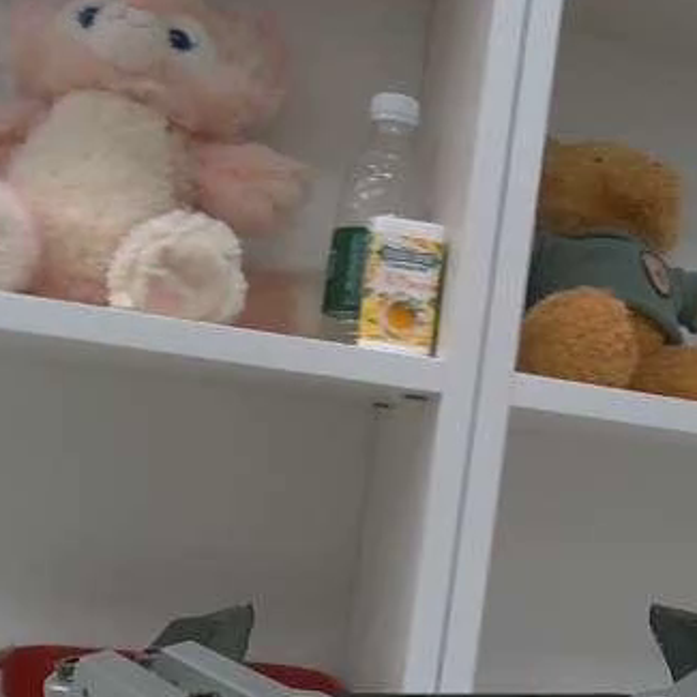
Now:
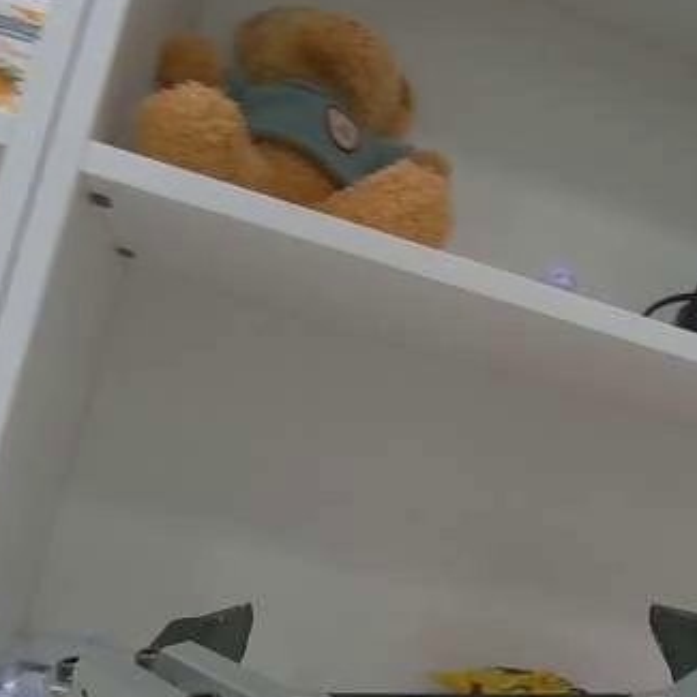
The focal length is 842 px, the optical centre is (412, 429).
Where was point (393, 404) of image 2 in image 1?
[686, 513]
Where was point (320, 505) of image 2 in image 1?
[629, 622]
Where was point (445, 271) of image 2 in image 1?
out of view
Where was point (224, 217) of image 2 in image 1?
[639, 425]
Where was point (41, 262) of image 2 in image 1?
[488, 503]
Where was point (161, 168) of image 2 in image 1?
[584, 390]
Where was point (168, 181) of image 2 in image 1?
[592, 402]
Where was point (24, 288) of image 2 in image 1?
[476, 531]
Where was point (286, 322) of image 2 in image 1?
[578, 449]
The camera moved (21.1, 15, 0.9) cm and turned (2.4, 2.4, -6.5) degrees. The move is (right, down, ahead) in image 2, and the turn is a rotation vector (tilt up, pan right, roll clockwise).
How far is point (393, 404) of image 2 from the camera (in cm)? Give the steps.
In image 1: (686, 513)
Lens distortion: small
Without the rotation = (686, 513) rotated by (-2.4, -2.4, 6.5) degrees = (636, 576)
Parallax in x = 636 - 393 = 243 px
Pixels from centre = 636 - 412 = 224 px
Depth = (focal length * move right - pixels from centre * move ahead) / parallax = (842 * 21.1 - 224 * 0.9) / 243 = (17766.2 - 201.6) / 243 = 17564.6 / 243 = 72.3 cm
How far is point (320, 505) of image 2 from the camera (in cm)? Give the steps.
In image 1: (629, 622)
Lens distortion: small
Without the rotation = (629, 622) rotated by (-2.4, -2.4, 6.5) degrees = (569, 679)
Parallax in x = 569 - 320 = 249 px
Pixels from centre = 569 - 412 = 157 px
Depth = (focal length * move right - pixels from centre * move ahead) / parallax = (842 * 21.1 - 157 * 0.9) / 249 = (17766.2 - 141.3) / 249 = 17624.9 / 249 = 70.8 cm
